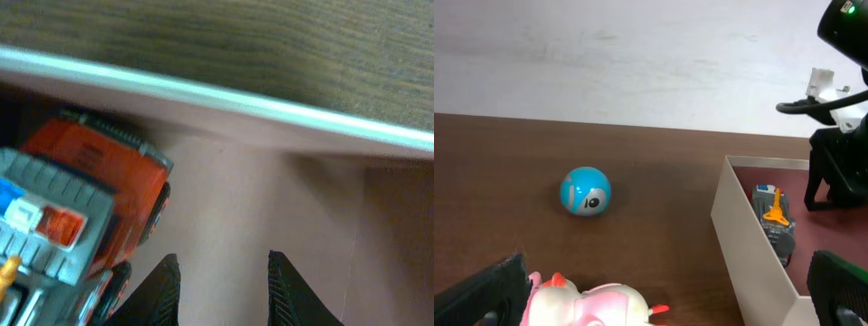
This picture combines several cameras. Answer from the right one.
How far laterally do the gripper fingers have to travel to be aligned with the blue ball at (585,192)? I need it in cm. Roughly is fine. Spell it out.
ten centimetres to the left

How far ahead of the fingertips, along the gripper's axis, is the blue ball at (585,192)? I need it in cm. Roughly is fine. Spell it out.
twenty-one centimetres

